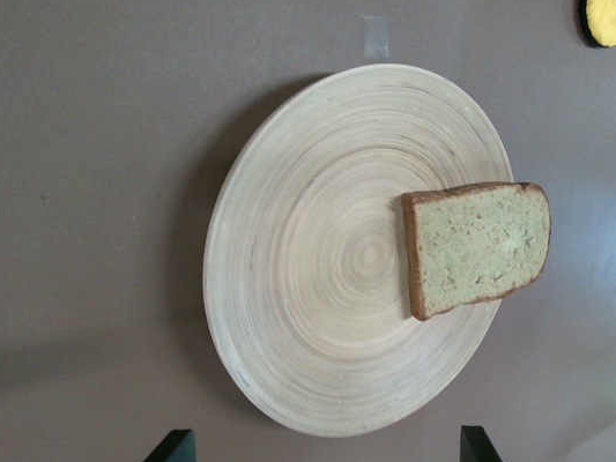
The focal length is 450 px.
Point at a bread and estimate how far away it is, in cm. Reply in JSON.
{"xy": [476, 238], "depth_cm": 40.4}
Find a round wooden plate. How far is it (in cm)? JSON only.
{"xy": [320, 342], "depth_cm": 37.0}
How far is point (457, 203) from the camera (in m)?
0.387
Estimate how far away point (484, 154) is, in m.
0.401
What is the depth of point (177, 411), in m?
0.334
